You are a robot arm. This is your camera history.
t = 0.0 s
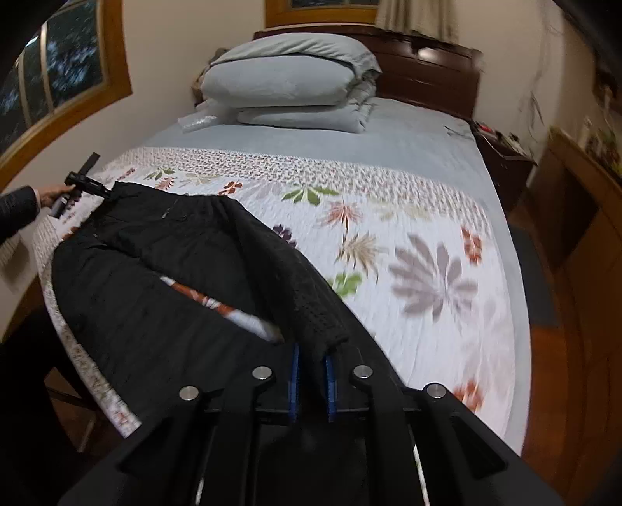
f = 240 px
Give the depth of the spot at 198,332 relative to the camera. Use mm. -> 292 mm
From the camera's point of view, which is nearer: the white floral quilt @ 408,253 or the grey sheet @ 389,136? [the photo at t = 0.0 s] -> the white floral quilt
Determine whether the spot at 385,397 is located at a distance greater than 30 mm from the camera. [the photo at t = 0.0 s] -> yes
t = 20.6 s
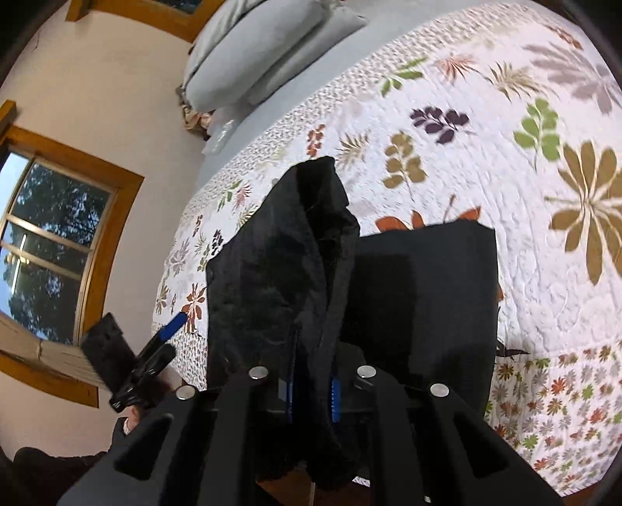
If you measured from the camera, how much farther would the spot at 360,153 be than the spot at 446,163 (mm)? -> 111 mm
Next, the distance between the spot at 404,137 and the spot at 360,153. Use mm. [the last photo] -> 76 mm
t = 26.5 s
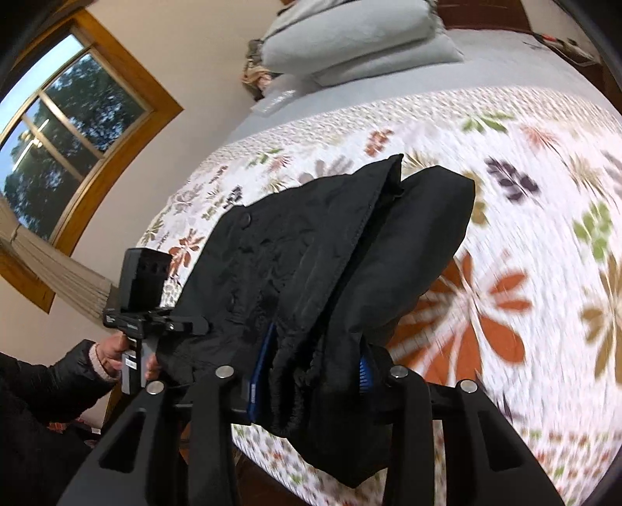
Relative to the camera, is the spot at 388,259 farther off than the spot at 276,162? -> no
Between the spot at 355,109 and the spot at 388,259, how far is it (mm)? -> 626 mm
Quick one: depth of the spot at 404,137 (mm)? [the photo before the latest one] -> 262 mm
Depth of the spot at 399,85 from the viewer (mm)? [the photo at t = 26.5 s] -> 529 mm
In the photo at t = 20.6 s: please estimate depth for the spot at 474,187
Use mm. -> 181 mm
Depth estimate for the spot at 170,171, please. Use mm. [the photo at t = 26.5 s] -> 1360 mm
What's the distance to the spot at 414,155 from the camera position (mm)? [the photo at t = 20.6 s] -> 244 mm
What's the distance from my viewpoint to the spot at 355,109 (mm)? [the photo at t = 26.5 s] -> 563 mm
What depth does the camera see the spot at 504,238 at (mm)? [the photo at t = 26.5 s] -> 184 mm
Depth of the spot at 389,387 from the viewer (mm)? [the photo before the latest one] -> 68 mm
